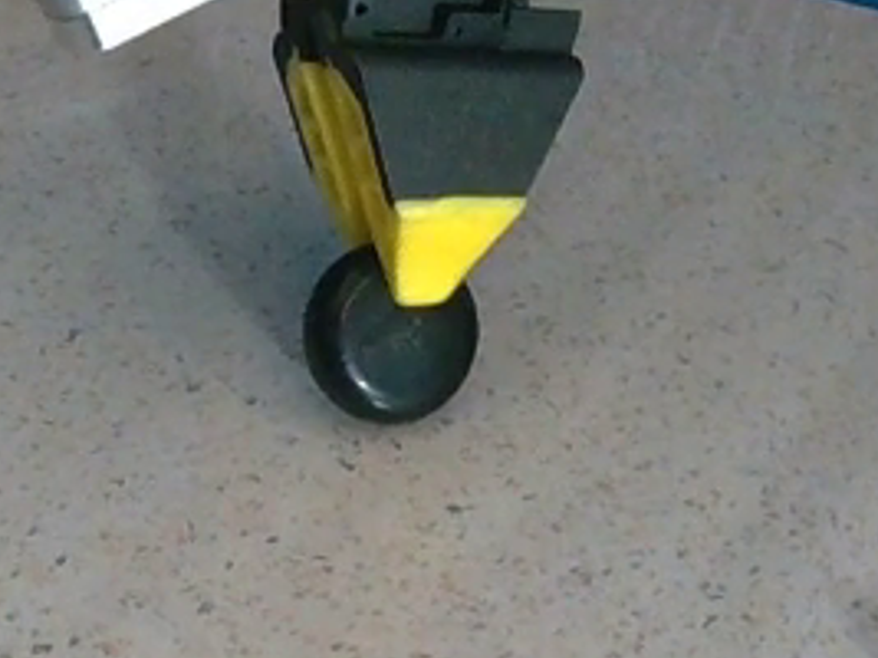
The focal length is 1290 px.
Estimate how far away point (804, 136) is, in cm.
47.9
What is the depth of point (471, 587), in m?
0.314
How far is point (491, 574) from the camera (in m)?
0.317
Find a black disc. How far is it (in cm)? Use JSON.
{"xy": [386, 363], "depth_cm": 34.2}
